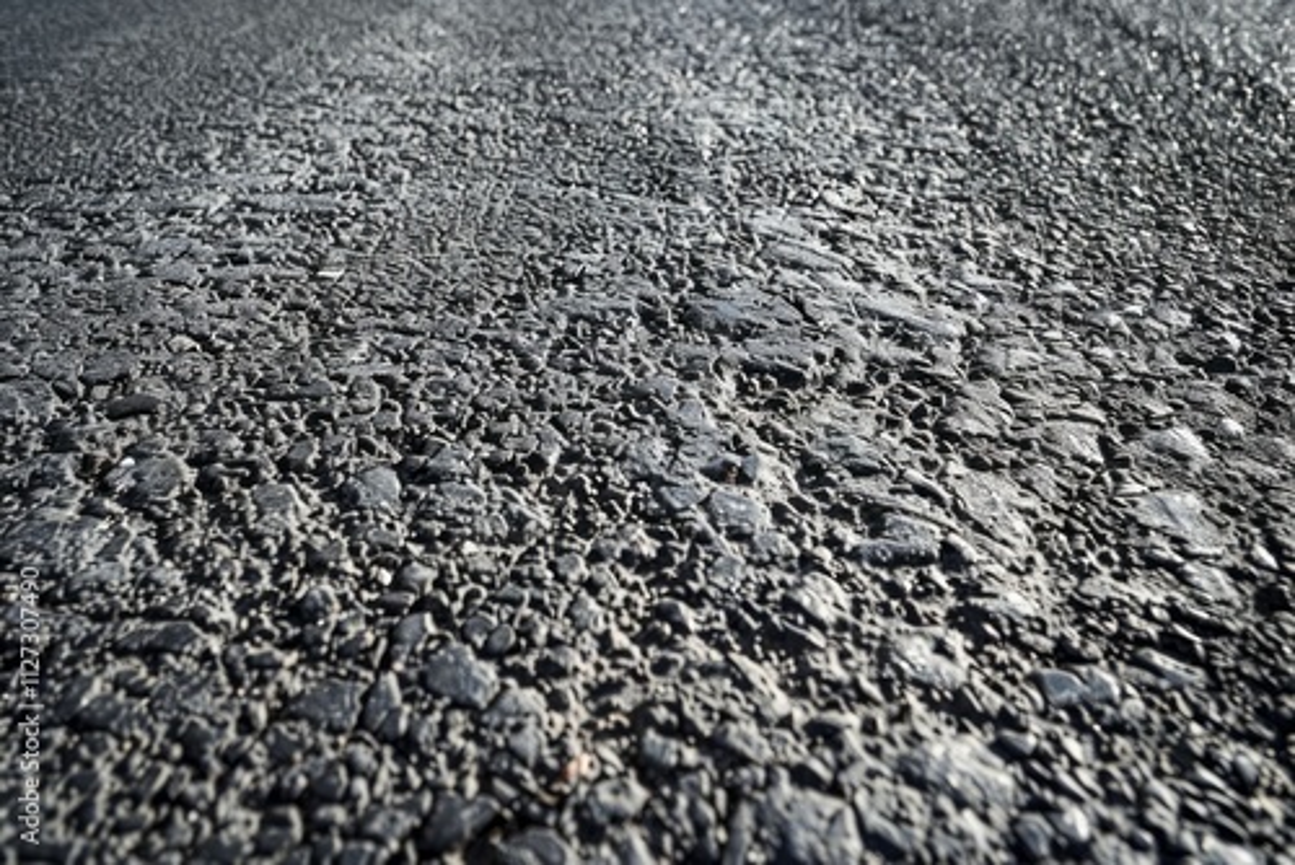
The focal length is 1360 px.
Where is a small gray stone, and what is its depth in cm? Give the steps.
Pixel: (962, 773)
Endpoints: (905, 754), (1013, 791)
Apparent span = √((1013 − 905)² + (791 − 754)²) = 114 px
Actual span ≈ 1.5 cm
Distance = focal length × actual span ÷ apparent span = 1360 × 1.5 ÷ 114 = 17.9 cm
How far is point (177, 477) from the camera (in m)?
0.223
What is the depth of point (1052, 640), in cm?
19.6
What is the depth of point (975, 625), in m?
0.198
